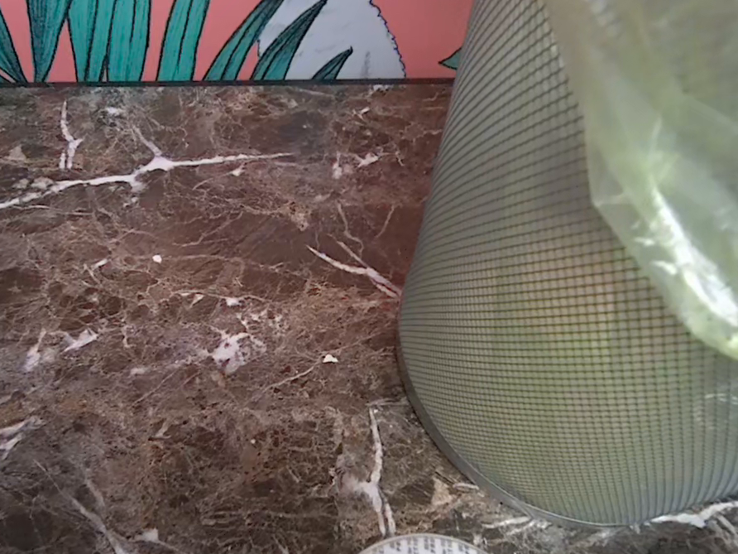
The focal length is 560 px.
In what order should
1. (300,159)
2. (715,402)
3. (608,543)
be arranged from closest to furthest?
(715,402) → (608,543) → (300,159)

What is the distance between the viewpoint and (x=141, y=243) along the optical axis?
378 mm

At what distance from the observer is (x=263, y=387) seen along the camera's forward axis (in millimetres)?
332

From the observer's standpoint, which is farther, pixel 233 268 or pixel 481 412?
pixel 233 268

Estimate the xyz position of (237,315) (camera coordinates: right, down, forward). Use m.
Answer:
(-0.087, 0.024, 0.358)

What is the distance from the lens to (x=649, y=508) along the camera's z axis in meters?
0.265

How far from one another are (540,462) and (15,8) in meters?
0.486

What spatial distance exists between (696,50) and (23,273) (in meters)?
0.371

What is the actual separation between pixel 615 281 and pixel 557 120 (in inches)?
2.07

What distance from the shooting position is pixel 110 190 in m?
0.400

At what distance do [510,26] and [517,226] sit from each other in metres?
0.062

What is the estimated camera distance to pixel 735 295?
0.428 feet

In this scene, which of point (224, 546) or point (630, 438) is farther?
point (224, 546)

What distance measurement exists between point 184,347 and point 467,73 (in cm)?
22.1

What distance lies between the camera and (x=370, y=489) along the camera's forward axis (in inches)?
12.06

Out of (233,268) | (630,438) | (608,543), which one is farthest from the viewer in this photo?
(233,268)

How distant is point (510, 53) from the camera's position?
18.9 cm

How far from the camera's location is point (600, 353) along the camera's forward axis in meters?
0.208

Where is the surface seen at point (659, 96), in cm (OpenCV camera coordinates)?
(6.4, -3.7, 13.4)

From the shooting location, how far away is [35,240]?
1.201 feet

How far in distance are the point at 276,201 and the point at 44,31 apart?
9.38 inches

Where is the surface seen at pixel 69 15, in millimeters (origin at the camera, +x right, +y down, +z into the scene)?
(-241, -193, 452)
